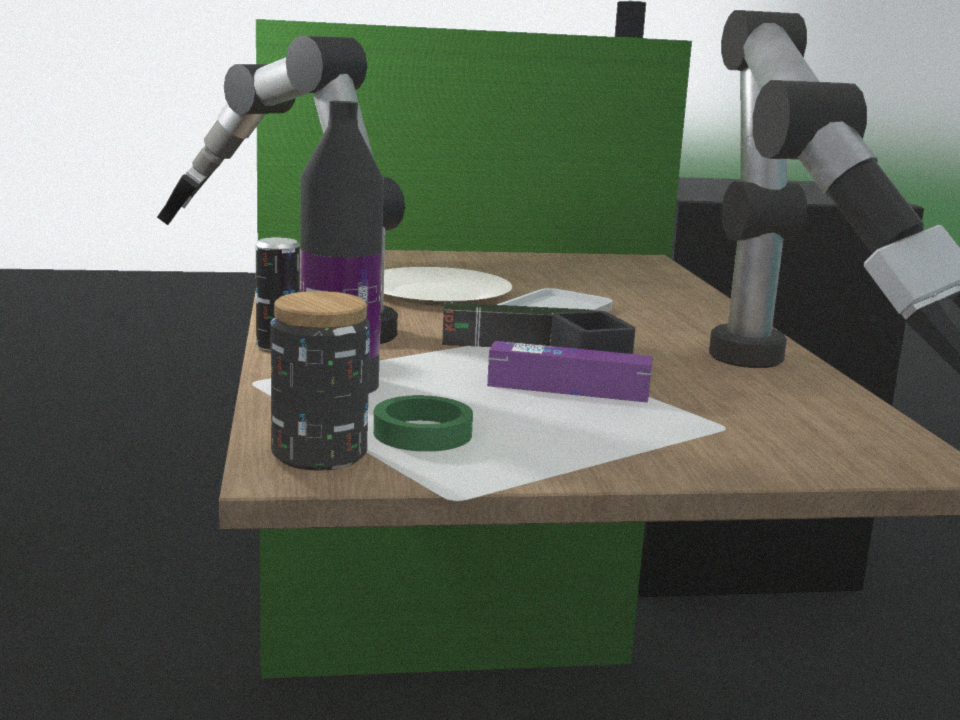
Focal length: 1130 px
Depth to point (574, 381), please. (Unit: metres)
1.27 m
which one closer to camera, point (666, 542) or point (165, 287)?
point (666, 542)
Which is farther from the spot the photo was taken from, the bottle located at (344, 221) or the box located at (497, 324)?
the box
Give the depth of point (366, 399) relative to the camera. (Unit: metres)
1.04 m
Give me the range from the camera to point (517, 300). (Unit: metres)
1.65 m
What's the depth of the can located at (274, 281) in this frame? (Unit: metres)
1.34 m
Which of the two, point (644, 367) or point (681, 509), is further from the camera?
point (644, 367)
